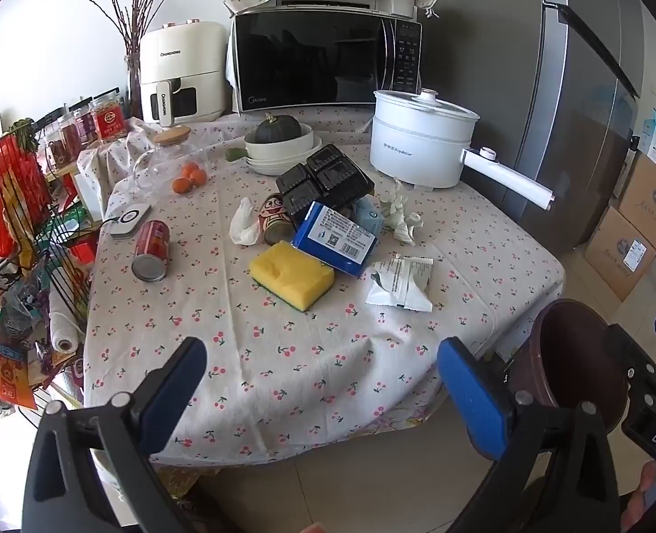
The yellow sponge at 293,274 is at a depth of 32 centimetres.
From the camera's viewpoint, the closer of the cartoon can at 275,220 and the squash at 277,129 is the cartoon can.
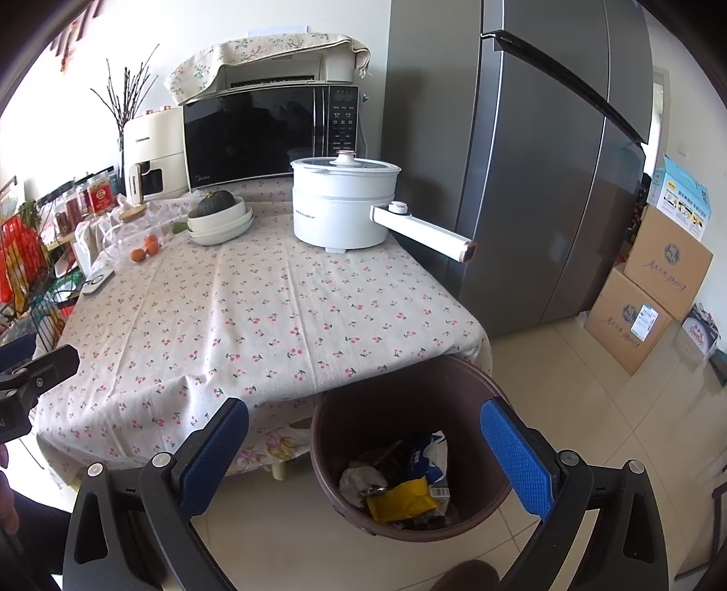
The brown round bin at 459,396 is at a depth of 41 centimetres.
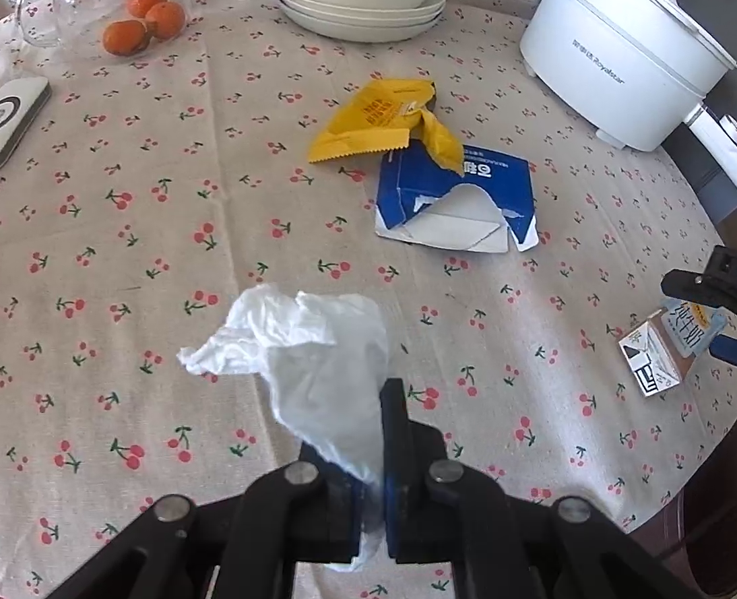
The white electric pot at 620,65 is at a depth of 30 centimetres.
